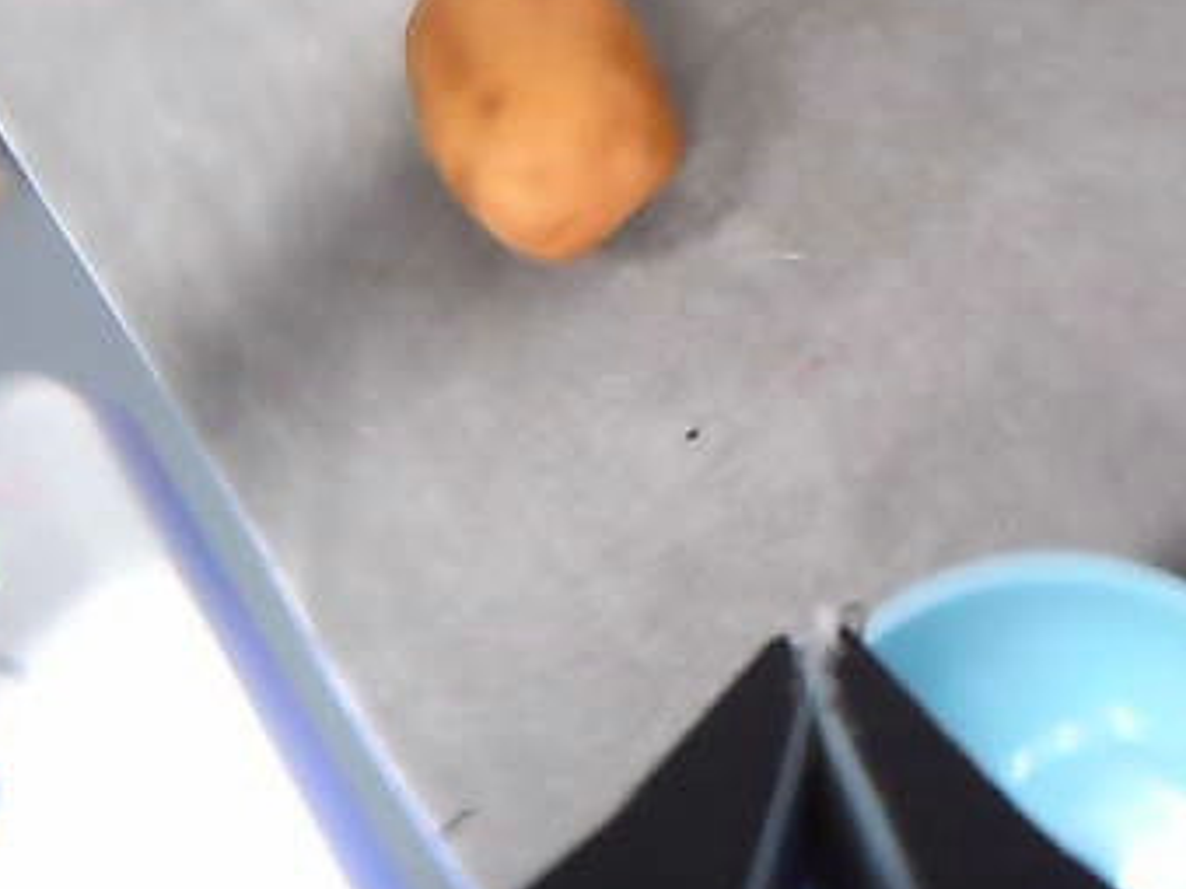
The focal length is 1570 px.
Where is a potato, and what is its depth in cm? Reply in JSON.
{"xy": [544, 110], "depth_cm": 37.6}
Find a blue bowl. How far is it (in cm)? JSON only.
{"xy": [1121, 701], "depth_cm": 31.0}
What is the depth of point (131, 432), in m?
0.466
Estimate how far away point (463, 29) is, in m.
0.388
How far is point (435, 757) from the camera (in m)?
0.395
